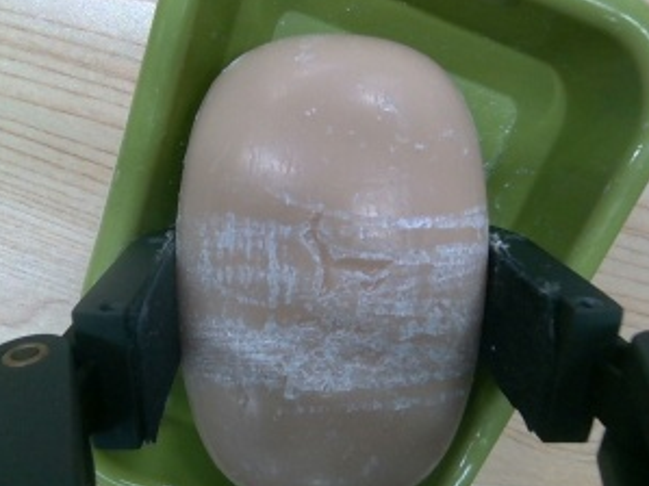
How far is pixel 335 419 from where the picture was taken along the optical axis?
79 millimetres

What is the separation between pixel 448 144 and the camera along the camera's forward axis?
0.073 m

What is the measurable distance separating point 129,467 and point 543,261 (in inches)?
3.66

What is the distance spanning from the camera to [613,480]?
6.8 cm

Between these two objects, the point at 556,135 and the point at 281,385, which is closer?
the point at 281,385

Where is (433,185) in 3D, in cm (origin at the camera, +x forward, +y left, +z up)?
(7.2, -1.6, 0.9)

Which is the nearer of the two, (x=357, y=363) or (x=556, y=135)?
(x=357, y=363)

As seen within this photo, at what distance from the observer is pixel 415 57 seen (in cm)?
7.4

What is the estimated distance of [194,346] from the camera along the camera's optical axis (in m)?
0.080

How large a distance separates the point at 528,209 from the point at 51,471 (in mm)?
100

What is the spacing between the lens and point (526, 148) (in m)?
0.108

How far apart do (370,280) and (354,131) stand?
2.3 cm

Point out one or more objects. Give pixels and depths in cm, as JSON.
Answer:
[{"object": "green dish", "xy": [600, 124], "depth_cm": 8.8}]

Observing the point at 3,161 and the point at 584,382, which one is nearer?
the point at 584,382

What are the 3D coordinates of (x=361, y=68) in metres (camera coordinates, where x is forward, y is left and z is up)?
(0.070, -0.005, 0.026)

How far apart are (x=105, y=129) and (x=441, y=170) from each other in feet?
0.270

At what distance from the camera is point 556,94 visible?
10.1cm

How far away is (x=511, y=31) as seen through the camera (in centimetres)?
9.6
